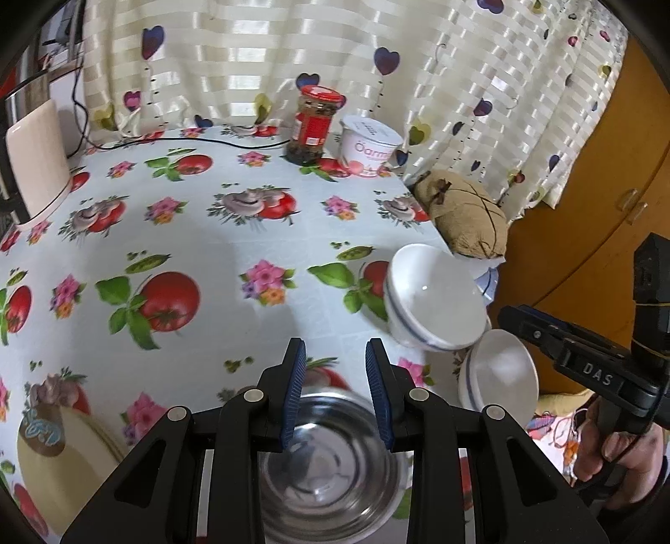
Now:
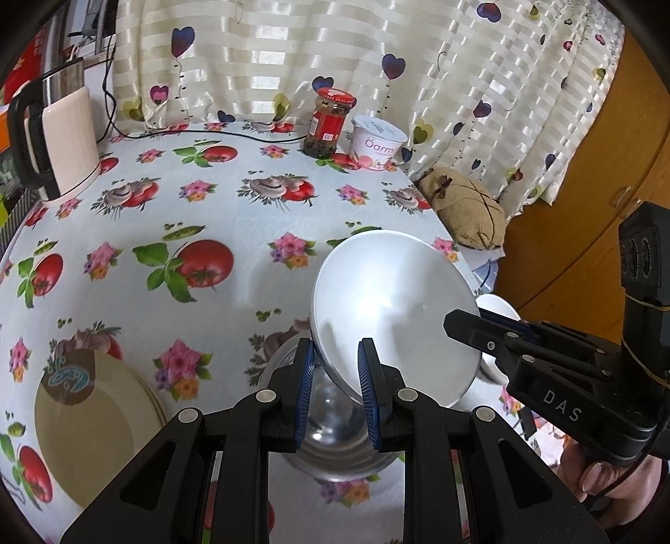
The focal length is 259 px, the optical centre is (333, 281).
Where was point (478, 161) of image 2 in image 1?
[478, 162]
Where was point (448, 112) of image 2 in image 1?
[447, 110]
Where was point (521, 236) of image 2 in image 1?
[522, 240]
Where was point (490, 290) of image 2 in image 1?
[491, 300]
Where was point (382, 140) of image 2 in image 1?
[374, 144]
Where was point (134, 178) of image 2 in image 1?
[102, 197]
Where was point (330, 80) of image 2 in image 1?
[315, 77]
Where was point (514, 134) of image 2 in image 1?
[517, 133]
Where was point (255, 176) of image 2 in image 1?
[229, 190]
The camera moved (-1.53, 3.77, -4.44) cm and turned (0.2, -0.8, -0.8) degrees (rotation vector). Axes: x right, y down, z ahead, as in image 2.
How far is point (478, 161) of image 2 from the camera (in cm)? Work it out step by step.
Same point in image 1: (478, 162)
Lens distortion: too large to triangulate
Depth by eye: about 72.7 cm
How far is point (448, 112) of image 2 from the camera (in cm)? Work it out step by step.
Same point in image 1: (447, 110)
Lens distortion: too large to triangulate
Depth by eye: about 50.6 cm
